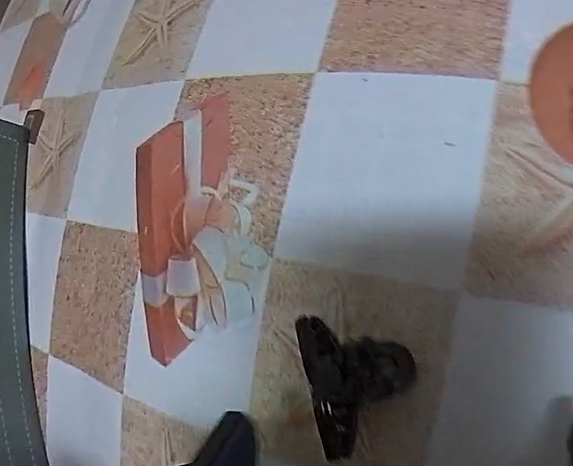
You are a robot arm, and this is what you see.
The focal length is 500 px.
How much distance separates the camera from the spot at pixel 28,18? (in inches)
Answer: 12.3
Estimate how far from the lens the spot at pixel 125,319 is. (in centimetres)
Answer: 20.1
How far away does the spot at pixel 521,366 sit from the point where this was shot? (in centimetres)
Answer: 12.1
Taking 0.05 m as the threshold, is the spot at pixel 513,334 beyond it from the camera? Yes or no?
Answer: yes
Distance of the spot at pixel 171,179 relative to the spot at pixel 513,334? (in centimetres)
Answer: 14.1
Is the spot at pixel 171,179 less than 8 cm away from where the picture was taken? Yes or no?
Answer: no
